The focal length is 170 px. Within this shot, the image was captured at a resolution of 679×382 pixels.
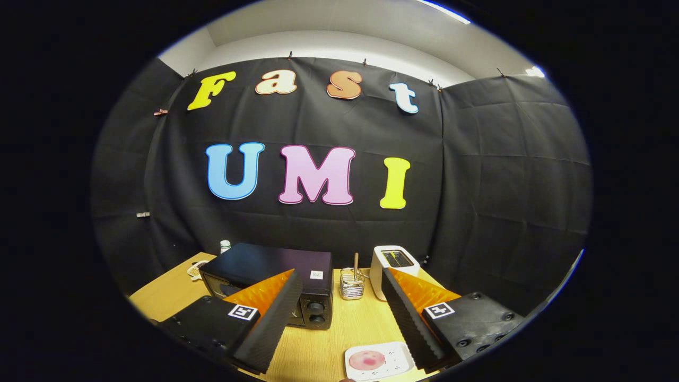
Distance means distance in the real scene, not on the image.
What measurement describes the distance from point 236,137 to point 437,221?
1.30 metres

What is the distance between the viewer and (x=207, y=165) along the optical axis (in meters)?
0.68

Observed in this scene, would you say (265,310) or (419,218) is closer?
(265,310)

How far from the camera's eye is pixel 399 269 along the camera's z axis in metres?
0.45

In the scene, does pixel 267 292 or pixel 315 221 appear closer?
pixel 267 292

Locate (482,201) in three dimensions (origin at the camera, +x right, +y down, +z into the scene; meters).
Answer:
(0.765, 0.025, 0.734)

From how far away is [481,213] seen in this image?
0.73 metres

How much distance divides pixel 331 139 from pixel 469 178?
0.82 m

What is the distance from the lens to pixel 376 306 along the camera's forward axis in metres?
0.45

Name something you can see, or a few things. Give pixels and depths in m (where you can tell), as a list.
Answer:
- wooden table (318, 345)
- wooden stick (356, 265): 0.584 m
- white pop-up toaster (391, 265)
- black toaster oven (275, 259): 0.418 m
- small dish (195, 271)
- small bottle (225, 246)

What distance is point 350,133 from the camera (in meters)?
0.83

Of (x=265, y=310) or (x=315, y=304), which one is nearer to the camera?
(x=265, y=310)

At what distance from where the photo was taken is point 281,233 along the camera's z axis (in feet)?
2.60

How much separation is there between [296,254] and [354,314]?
0.910ft

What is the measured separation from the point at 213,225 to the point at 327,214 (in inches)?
24.07

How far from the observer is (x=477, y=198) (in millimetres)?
767

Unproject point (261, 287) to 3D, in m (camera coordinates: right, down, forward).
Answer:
(-0.059, 0.074, 0.098)

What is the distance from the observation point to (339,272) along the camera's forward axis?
68.0 cm
